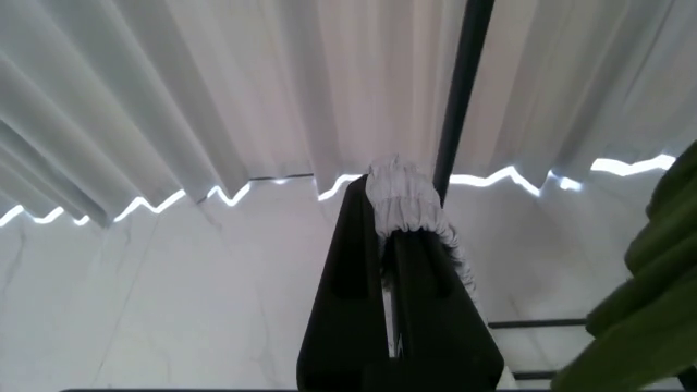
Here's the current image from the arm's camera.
[request] Give me the depth of the spot at pixel (58, 346).
[reply] 111 cm
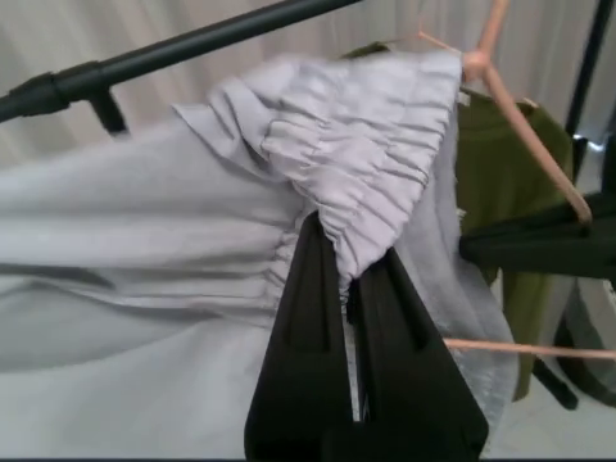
[request] Give me the depth of the spot at pixel (30, 57).
[reply] 87 cm
